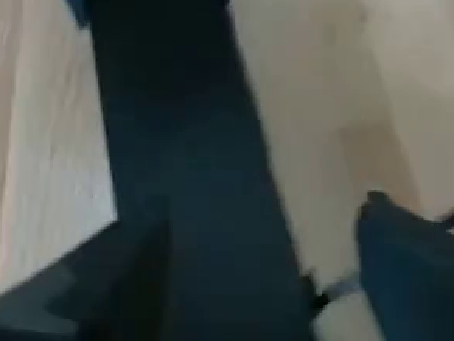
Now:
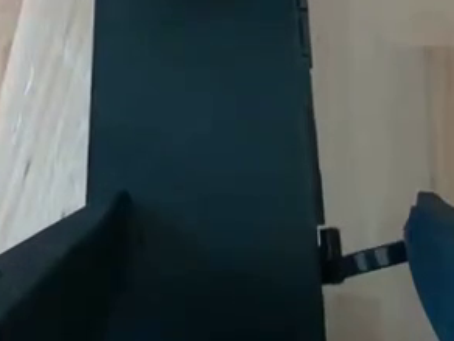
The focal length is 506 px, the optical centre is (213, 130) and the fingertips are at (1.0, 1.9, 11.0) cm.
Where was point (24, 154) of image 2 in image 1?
[30, 262]
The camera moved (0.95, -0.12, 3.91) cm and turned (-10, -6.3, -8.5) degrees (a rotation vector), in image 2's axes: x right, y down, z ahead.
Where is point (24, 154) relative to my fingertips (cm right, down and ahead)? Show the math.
Same point in image 1: (30, 262)
Lens distortion: small
With the camera's turn undone = (30, 262) rotated by (10, 6.3, 8.5) degrees = (84, 146)
Disparity in x = 84 − 24 = 60 px
Pixels from centre = 84 − 213 = -129 px
Depth = (focal length × move right − pixels from centre × move ahead) / disparity = (506 × 0.95 − (-129) × 3.91) / 60 = (480.7 − (-504.39)) / 60 = 985.09 / 60 = 16.4 cm
Right of the camera = (x − centre x) × depth / focal length = (24 − 213) × 16.4 / 506 = -6.1 cm
Down from the camera = (y − centre y) × depth / focal length = (154 − 130) × 16.4 / 506 = 0.8 cm
From the fingertips = (right, down, depth) − fingertips = (-6.1, 0.8, 16.4) − (1.0, 1.9, 11.0) = (-7.1, -1.1, 5.4) cm
Between the fingers? no
